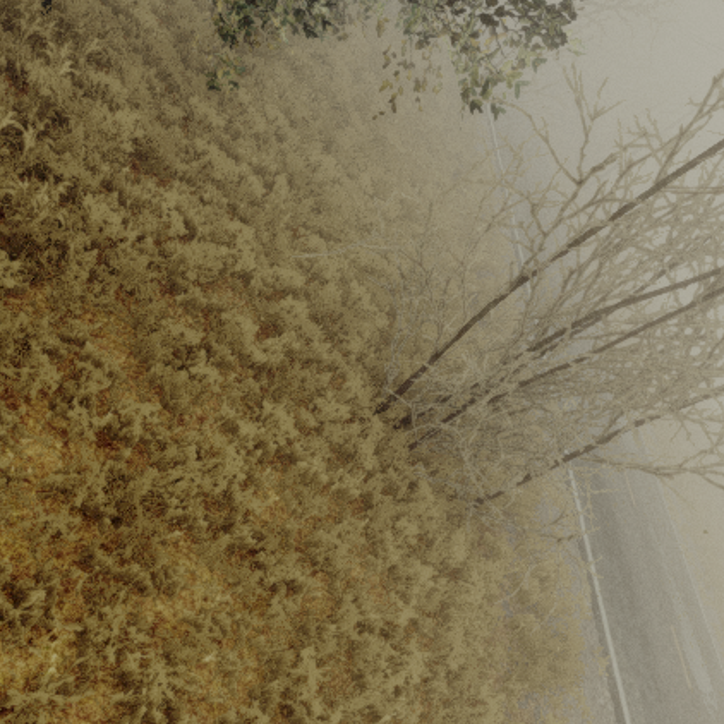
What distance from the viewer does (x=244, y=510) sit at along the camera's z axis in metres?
6.18

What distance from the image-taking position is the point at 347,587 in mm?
7163

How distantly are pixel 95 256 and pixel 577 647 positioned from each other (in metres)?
9.31

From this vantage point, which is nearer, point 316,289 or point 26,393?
point 26,393

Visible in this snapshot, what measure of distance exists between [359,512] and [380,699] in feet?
8.49

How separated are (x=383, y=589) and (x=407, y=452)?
6.75 feet

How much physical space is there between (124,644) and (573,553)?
10020 mm

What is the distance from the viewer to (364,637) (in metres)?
6.56

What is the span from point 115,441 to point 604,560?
11220mm

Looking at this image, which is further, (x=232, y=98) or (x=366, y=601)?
(x=232, y=98)

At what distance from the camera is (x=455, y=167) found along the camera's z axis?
19.7m

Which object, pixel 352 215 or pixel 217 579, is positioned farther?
pixel 352 215

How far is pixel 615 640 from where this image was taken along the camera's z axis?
1082 centimetres

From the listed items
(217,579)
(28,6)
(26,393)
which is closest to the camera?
(26,393)

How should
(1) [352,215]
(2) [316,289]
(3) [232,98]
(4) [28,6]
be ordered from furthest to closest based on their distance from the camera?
(1) [352,215], (3) [232,98], (2) [316,289], (4) [28,6]

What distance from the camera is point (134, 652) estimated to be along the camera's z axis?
16.6ft

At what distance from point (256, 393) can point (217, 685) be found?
3565mm

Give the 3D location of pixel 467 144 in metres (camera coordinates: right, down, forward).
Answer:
(4.10, -8.18, 21.41)

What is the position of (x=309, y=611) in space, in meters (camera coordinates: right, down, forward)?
(-0.62, 3.05, 6.51)

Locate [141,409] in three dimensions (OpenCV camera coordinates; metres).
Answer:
(-2.31, 0.52, 6.00)

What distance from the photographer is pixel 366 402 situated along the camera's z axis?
28.2ft

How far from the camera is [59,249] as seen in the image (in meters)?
6.78
